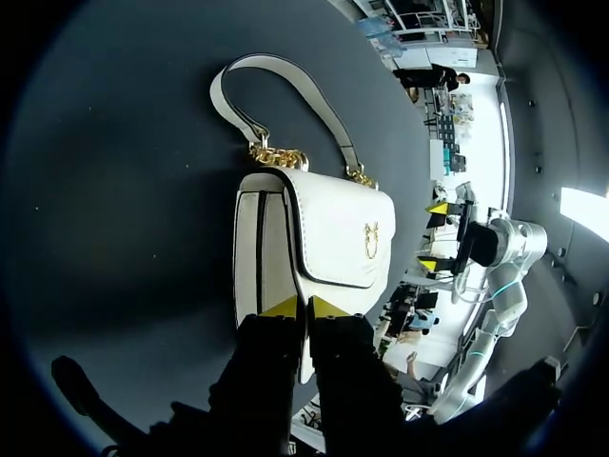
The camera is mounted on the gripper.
Prompt: Depth comparison between the bag located at column 315, row 238 and pixel column 332, row 323: which is farther? Tell me briefly.
Response: I'd go with the bag located at column 315, row 238.

Prompt: Depth comparison between pixel column 380, row 84 and pixel column 343, row 74: which is farther? Tell me briefly.
Response: I'd go with pixel column 380, row 84.

Prompt: Depth comparison between pixel column 279, row 120 and pixel column 299, row 176: which is farther? Tell me briefly.
Response: I'd go with pixel column 279, row 120.

Prompt: Depth comparison between pixel column 420, row 234 and pixel column 153, row 212: which is farther? Tell me briefly.
Response: I'd go with pixel column 420, row 234.

Prompt: How distant is pixel column 153, row 212 from the bag located at column 315, row 238? Tell me briefly.
Response: 9.5 cm or so.

